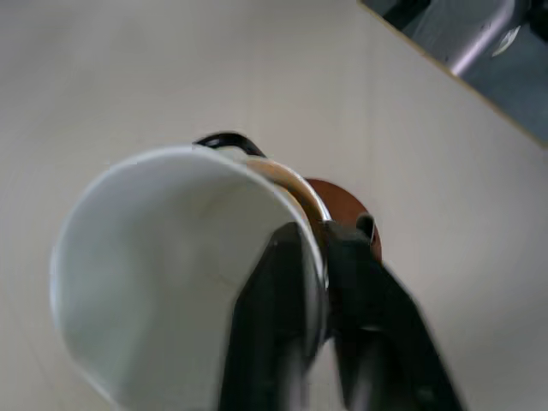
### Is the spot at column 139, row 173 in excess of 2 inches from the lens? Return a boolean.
True

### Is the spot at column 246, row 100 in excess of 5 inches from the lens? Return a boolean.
True

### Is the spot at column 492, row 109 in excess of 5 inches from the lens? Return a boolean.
True

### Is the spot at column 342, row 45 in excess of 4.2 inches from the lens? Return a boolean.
True

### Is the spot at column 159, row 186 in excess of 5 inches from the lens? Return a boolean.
False

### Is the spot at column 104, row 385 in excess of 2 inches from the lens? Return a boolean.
True

